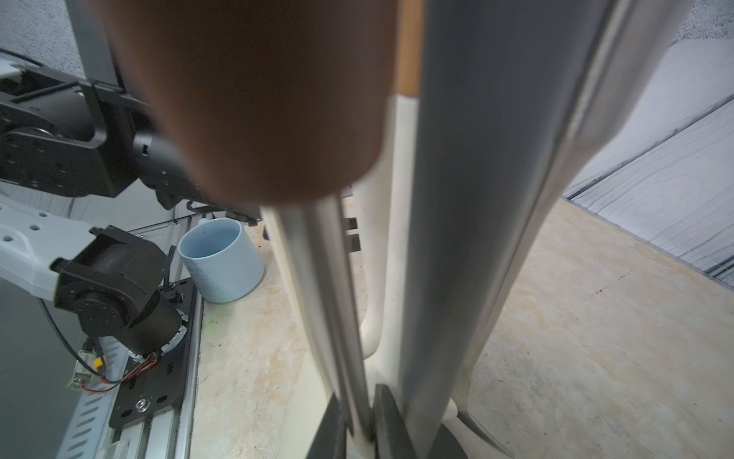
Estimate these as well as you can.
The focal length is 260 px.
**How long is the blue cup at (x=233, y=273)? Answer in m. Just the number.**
0.125

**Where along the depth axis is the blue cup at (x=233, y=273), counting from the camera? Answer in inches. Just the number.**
14.6

